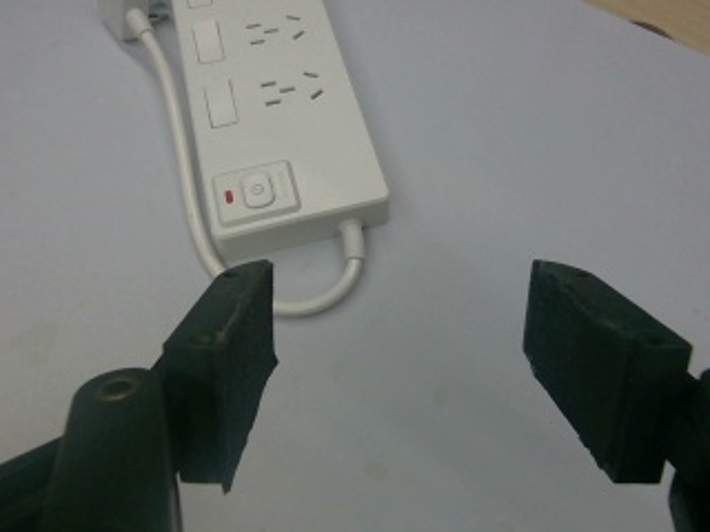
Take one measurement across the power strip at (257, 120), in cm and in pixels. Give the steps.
Actual size ≈ 8.4 cm
Endpoints: (193, 131), (357, 104)
Size in the image = √((357 − 193)² + (131 − 104)²) = 166 px
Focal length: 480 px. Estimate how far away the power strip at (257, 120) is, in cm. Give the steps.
Depth = focal length × actual size ÷ size in the image = 480 × 8.4 ÷ 166 = 24.3 cm
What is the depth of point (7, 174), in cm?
26.0
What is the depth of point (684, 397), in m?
0.069
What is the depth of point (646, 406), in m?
0.071
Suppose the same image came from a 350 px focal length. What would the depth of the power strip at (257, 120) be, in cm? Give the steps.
Depth = focal length × actual size ÷ size in the image = 350 × 8.4 ÷ 166 = 17.7 cm
